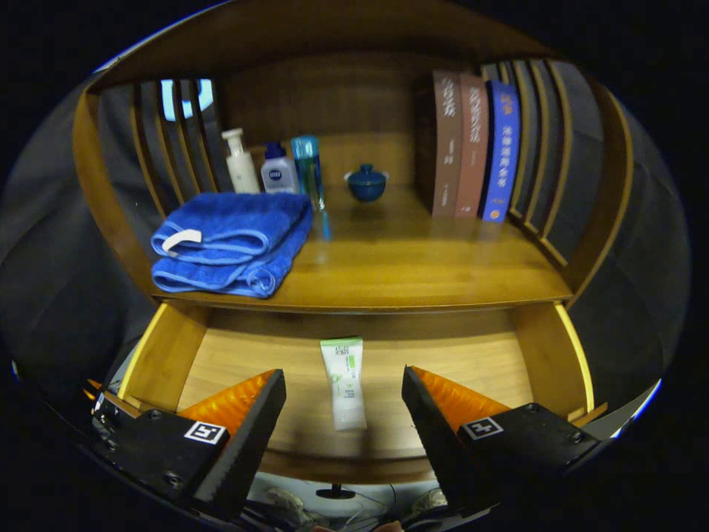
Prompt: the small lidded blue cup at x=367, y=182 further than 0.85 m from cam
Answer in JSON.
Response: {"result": false}

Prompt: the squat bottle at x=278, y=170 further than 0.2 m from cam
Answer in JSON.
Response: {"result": true}

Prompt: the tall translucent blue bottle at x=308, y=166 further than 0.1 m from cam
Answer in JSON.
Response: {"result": true}

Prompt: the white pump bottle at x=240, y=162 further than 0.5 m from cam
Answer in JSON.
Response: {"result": false}

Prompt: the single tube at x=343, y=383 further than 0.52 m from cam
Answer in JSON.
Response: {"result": false}

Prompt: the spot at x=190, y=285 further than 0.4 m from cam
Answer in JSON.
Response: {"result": false}

